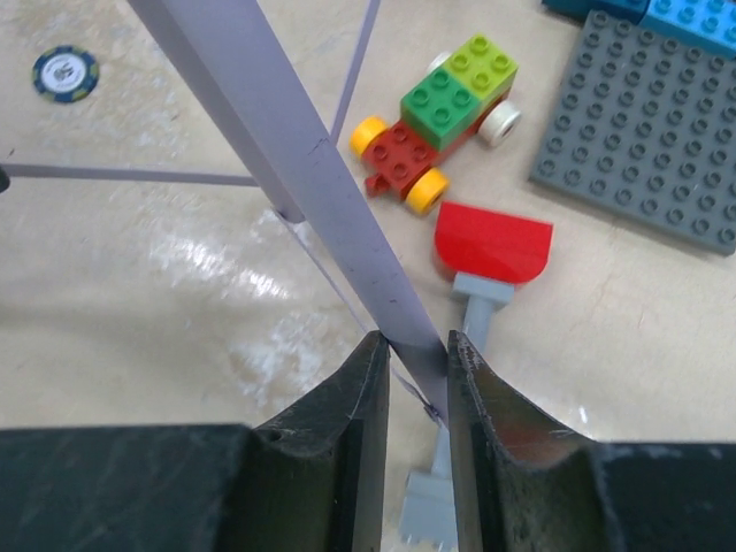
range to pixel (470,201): 0.305 m.
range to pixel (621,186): 0.279 m.
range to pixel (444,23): 0.335 m.
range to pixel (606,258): 0.292 m.
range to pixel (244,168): 0.320 m.
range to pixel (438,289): 0.294 m.
